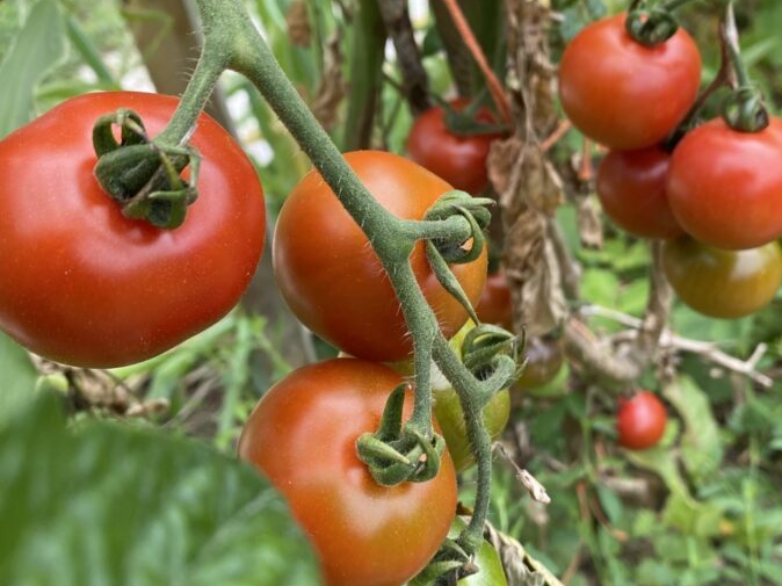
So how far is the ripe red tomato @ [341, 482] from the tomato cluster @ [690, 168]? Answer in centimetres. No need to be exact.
20 centimeters
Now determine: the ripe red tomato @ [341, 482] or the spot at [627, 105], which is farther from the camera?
the spot at [627, 105]
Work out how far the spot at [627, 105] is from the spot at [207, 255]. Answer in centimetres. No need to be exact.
21 centimeters
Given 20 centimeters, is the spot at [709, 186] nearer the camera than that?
no
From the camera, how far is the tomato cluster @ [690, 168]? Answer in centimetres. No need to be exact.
42 centimeters
